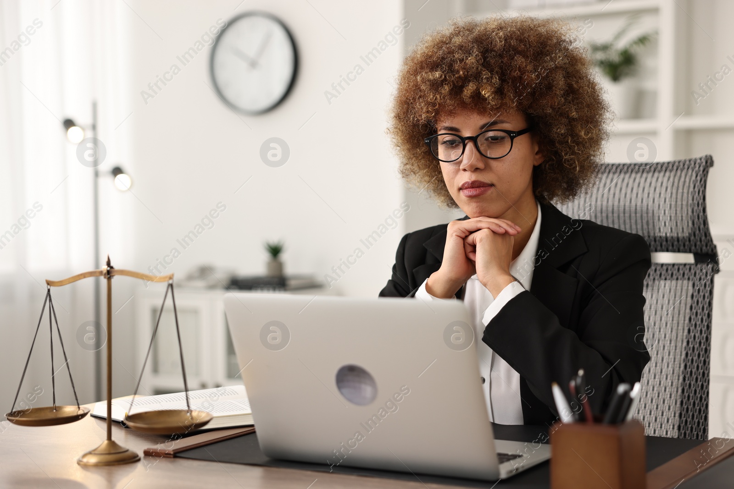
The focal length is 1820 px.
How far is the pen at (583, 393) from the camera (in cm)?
207.1
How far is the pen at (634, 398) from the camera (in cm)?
207.7
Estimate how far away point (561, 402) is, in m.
2.088
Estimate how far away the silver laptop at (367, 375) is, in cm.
217.7
